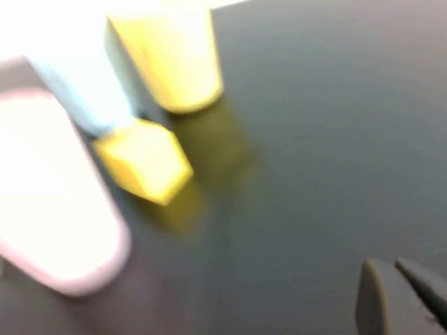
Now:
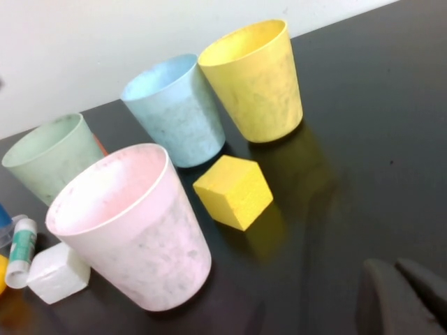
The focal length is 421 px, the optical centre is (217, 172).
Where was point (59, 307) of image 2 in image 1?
out of view
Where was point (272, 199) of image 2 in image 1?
[190, 172]
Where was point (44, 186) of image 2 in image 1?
out of view
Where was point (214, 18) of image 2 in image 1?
out of view
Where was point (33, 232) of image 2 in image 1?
out of view
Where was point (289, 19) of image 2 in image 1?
out of view
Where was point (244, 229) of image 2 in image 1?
[159, 201]
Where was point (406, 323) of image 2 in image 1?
on the gripper
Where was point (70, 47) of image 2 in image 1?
out of view
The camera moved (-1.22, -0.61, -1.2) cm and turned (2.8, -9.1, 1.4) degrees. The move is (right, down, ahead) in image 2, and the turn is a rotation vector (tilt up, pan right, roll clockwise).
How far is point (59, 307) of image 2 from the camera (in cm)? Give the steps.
Same point in image 1: out of view, so can't triangulate
Depth: about 31.6 cm
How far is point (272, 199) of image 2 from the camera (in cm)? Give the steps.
Same point in image 1: (190, 172)
Lens distortion: small
With the camera's turn undone = (190, 172) rotated by (-2.8, 9.1, -1.4) degrees = (257, 192)
Parallax in x = 257 - 272 = -15 px
Pixels from centre = 257 - 217 = 40 px
Depth = (focal length * move right - pixels from centre * move ahead) / parallax = (421 * (-1.22) - 40 * (-1.2)) / (-15) = (-513.62 - (-48)) / (-15) = -465.62 / (-15) = 31.0 cm
